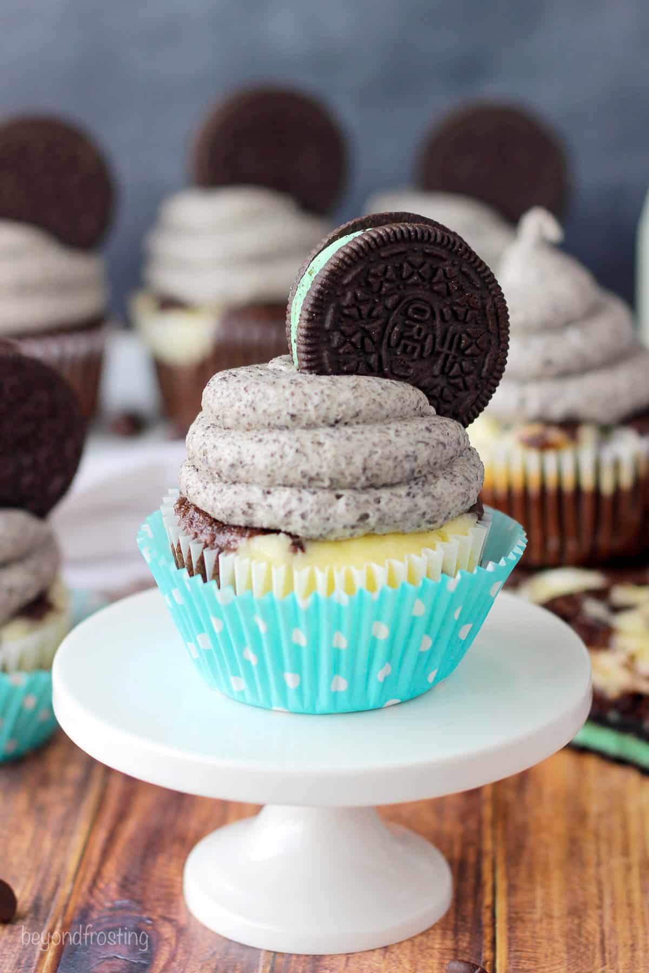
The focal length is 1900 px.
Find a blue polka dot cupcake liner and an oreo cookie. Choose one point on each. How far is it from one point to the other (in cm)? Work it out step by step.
Blue polka dot cupcake liner: pixel (330, 631), depth: about 36.2 cm
Oreo cookie: pixel (402, 311), depth: about 37.4 cm
Offset across the image: about 6.4 cm
Depth offset = 37.4 - 36.2 = 1.2 cm
Total distance = sqrt(offset across the image^2 + depth offset^2) = sqrt(6.4^2 + 1.2^2) = 6.5 cm
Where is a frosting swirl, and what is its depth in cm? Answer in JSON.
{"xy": [326, 455], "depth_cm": 35.6}
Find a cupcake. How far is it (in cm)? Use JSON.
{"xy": [344, 486], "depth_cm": 35.9}
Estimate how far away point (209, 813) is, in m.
0.444
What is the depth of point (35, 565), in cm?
45.9
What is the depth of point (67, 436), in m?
0.467
